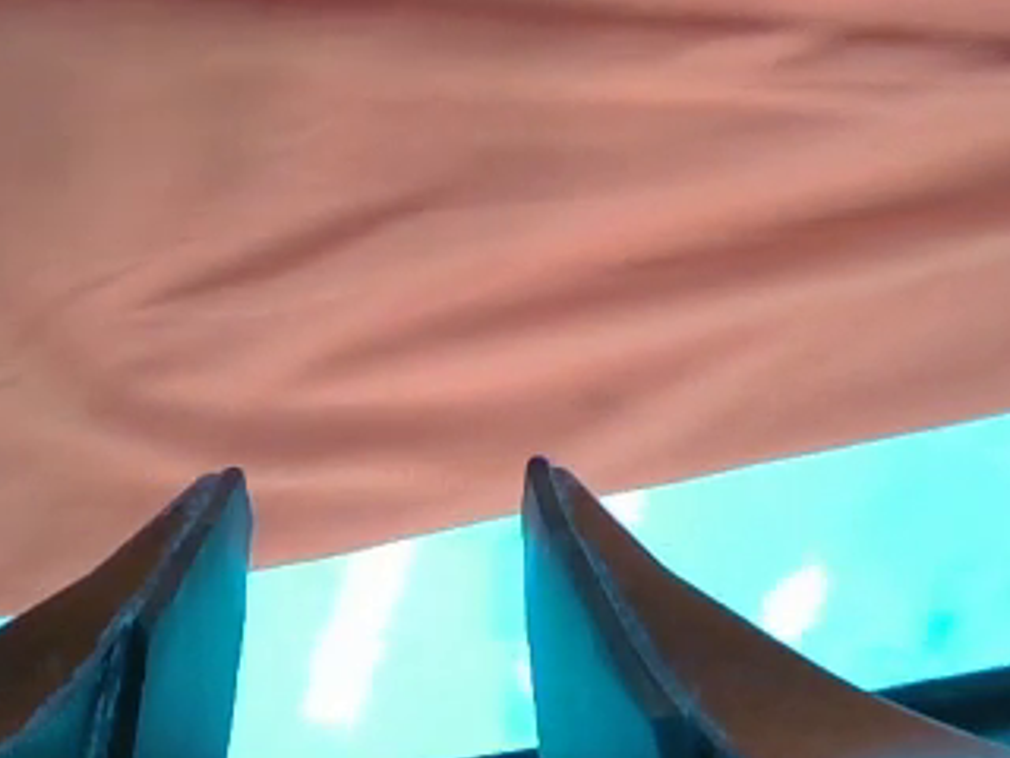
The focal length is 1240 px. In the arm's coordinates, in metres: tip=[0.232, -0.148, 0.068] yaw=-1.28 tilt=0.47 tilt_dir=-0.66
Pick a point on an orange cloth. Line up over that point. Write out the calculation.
Orange cloth: pixel (74, 45)
Where the gripper would land: (226, 249)
Gap right in the image ≈ -0.018 m
Gap up in the image ≈ 0.037 m
Image right, in the arm's axes = (cos(yaw), sin(yaw)) = (cos(-1.28), sin(-1.28)) = (0.287, -0.958)
Image up, in the arm's axes = (-sin(yaw), cos(yaw)) = (0.958, 0.287)
Move = gap right × image right + gap up × image up = -0.018 × (0.287, -0.958) + 0.037 × (0.958, 0.287) = (0.030, 0.028) m
Target = tip + move = (0.232, -0.148) + (0.030, 0.028) = (0.262, -0.120) m
Distance to move = √(0.030² + 0.028²) = 0.041 m
Lined up already (within 0.02 m)? 0.041 ≥ 0.02, so no
